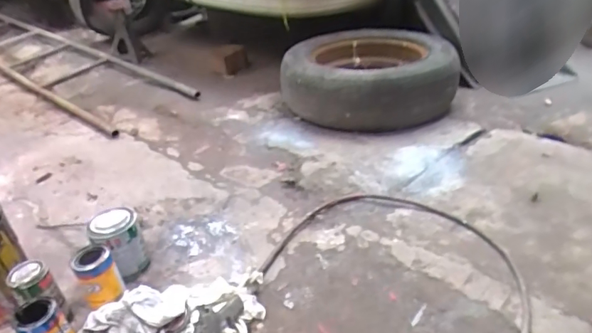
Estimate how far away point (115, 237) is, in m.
0.98
